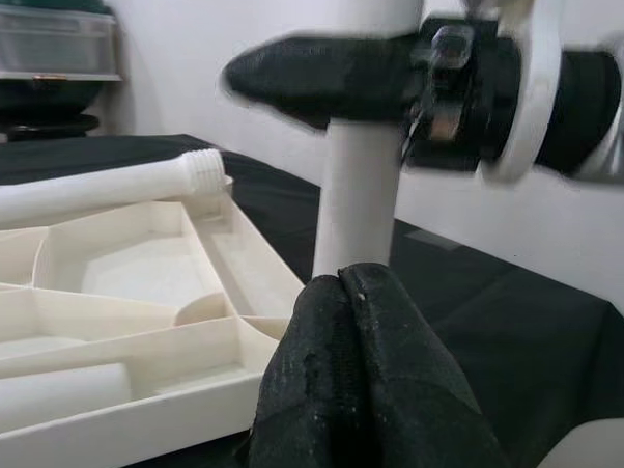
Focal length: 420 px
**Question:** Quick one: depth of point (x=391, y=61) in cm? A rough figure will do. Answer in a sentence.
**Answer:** Judging by eye, point (x=391, y=61) is 14 cm from the camera.

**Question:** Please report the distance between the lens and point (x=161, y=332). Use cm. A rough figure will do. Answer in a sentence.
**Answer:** The camera's distance to point (x=161, y=332) comes out to 20 cm.

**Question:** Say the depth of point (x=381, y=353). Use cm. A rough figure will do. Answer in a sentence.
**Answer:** In camera coordinates, point (x=381, y=353) has a depth of 6 cm.

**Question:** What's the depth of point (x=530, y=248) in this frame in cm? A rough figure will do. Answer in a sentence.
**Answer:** In this image, the depth of point (x=530, y=248) is roughly 42 cm.

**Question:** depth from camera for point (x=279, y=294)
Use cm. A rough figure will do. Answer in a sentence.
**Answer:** The camera is separated from point (x=279, y=294) by 29 cm.

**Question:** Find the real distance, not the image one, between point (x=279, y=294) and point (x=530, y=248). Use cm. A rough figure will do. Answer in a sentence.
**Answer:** Going straight from point (x=279, y=294) to point (x=530, y=248) covers 28 cm.

